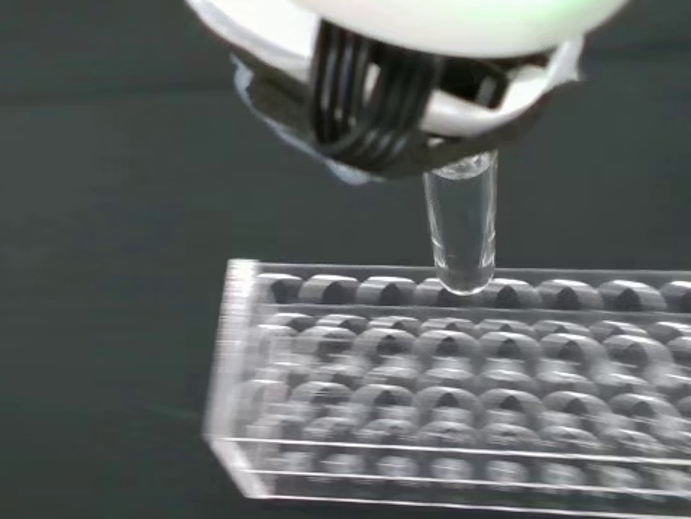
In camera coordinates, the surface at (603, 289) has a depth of 43.0 centimetres.
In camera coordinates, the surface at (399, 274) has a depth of 44.7 centimetres.
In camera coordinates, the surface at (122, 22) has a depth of 57.4 centimetres.
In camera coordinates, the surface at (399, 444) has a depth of 40.0 centimetres.
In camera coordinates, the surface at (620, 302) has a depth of 42.6 centimetres.
